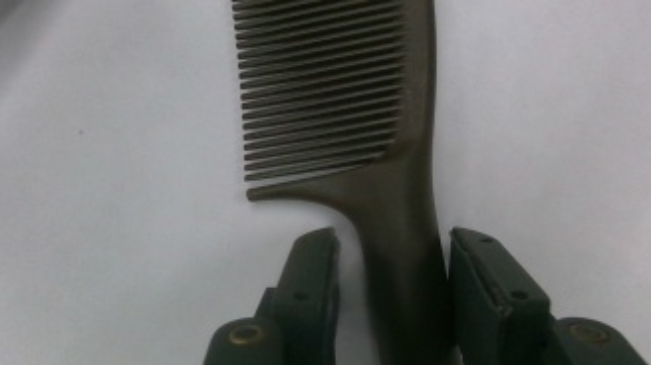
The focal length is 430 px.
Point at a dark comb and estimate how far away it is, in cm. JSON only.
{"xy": [320, 46], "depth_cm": 11.1}
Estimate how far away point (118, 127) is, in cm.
11.0
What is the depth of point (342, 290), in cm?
11.2
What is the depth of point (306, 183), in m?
0.109
